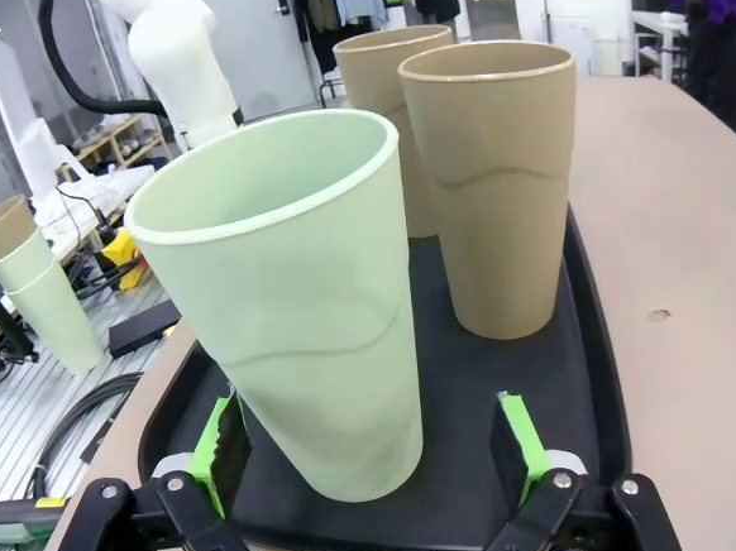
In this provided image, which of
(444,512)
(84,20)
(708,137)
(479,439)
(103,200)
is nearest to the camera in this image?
(444,512)

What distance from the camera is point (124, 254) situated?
66.1 cm

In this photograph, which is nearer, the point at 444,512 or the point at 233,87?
the point at 444,512

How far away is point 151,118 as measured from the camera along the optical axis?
306.7 cm

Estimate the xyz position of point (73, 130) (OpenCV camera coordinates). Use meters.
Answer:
(-2.082, -1.033, 2.684)

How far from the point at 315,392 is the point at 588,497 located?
86 mm

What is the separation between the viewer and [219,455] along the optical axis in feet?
0.365

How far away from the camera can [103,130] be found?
2558mm

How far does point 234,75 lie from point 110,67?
1.227m

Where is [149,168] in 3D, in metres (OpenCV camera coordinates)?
(-0.515, -0.254, 0.984)

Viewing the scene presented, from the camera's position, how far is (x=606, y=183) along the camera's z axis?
0.390 meters

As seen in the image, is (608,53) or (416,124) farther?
(608,53)

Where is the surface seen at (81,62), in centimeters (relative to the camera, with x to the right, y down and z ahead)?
(-204.3, -153.1, 258.9)

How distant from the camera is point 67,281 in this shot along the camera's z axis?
506 millimetres

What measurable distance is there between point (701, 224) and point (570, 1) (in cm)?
374.7

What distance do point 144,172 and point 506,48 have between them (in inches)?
37.79

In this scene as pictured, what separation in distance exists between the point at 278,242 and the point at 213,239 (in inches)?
0.60

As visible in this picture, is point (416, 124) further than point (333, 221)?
Yes

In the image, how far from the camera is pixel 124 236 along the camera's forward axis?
67.2 cm

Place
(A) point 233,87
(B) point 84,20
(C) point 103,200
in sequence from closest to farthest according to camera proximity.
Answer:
(C) point 103,200
(B) point 84,20
(A) point 233,87

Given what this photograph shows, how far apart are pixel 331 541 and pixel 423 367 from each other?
0.114 m

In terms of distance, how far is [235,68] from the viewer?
12.344 ft

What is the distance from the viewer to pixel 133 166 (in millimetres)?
3093
